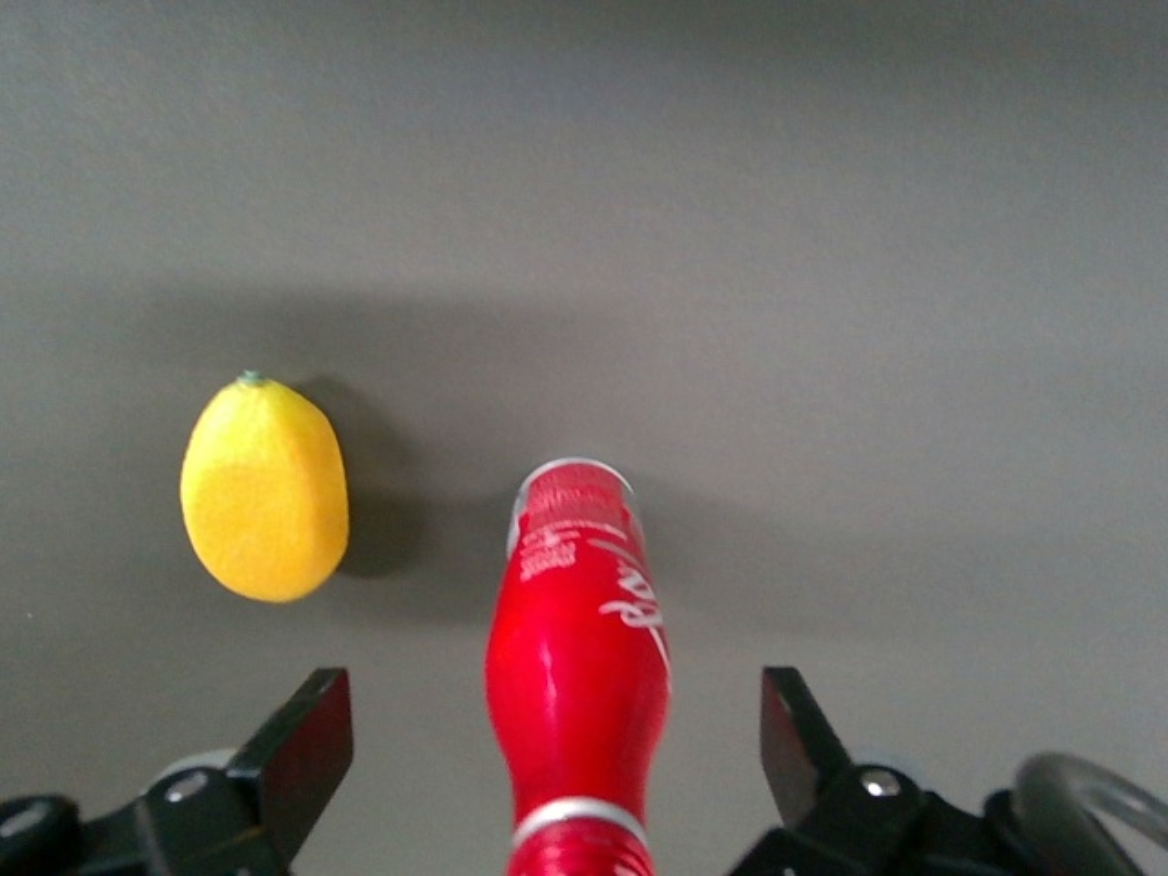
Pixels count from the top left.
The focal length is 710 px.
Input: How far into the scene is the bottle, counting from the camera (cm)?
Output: The camera is 15.8 centimetres from the bottle.
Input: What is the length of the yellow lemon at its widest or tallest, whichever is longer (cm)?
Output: 7.5 centimetres or so.
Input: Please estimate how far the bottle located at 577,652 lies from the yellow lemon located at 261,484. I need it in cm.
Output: About 12.7 centimetres.
